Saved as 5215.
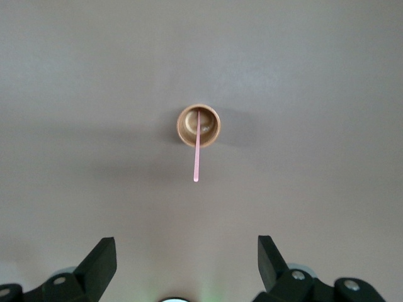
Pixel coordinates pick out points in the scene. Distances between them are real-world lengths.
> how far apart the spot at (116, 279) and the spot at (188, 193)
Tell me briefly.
Close to 12.8 inches.
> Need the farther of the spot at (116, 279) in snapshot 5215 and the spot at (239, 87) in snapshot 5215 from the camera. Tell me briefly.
I think the spot at (116, 279) in snapshot 5215.
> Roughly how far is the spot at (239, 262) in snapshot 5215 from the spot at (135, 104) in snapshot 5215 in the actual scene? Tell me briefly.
Looks like 19.3 inches.
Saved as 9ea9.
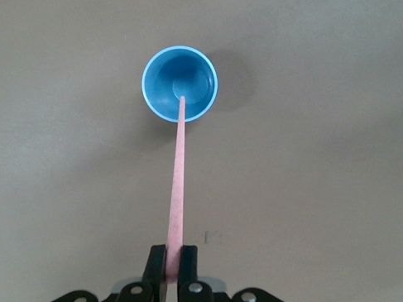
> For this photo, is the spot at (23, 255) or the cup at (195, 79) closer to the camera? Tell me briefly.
The closer one is the cup at (195, 79).
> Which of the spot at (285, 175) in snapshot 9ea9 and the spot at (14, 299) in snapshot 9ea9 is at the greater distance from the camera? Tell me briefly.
The spot at (14, 299) in snapshot 9ea9, I'd say.
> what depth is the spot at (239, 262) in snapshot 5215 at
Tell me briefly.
Looks like 25.7 inches.
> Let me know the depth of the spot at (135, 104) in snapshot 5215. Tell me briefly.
22.4 inches from the camera.
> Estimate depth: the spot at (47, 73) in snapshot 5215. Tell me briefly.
Maybe 21.8 inches.
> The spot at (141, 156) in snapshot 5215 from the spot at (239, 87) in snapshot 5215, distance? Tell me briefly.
Estimated: 11.2 inches.
